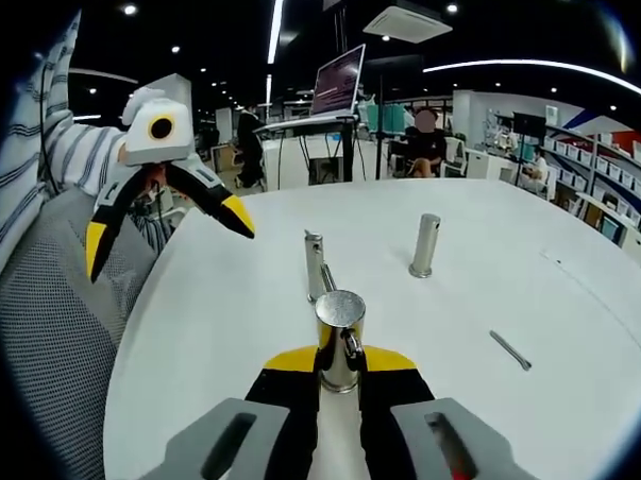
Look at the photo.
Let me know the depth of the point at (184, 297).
0.200 m
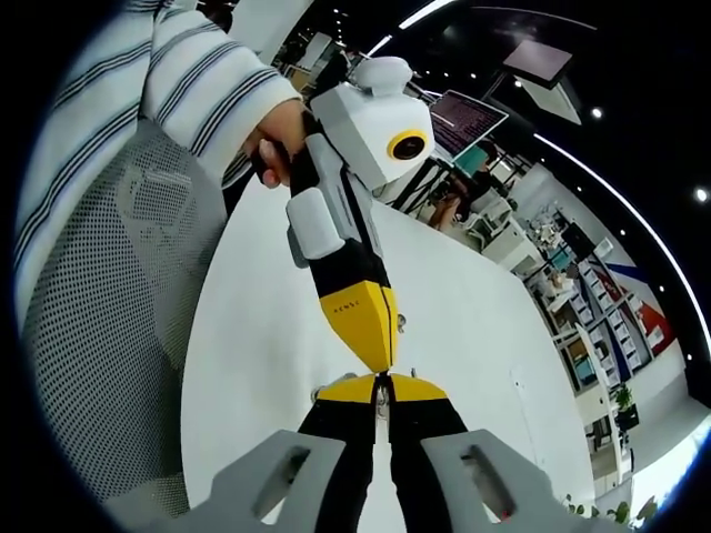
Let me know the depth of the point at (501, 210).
2.962 m
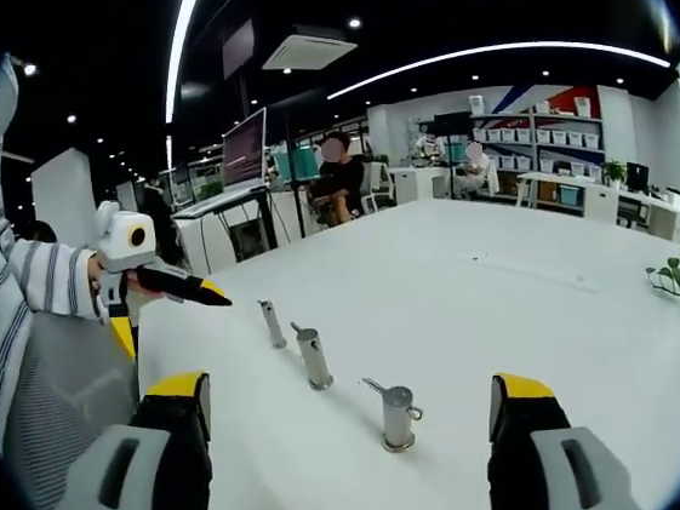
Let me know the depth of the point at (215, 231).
1.667 m
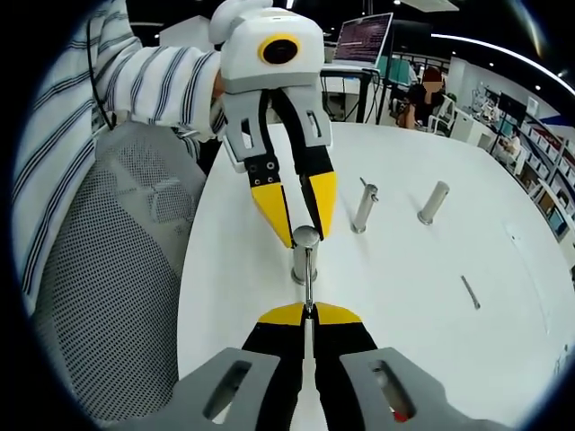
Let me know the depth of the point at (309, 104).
0.135 m
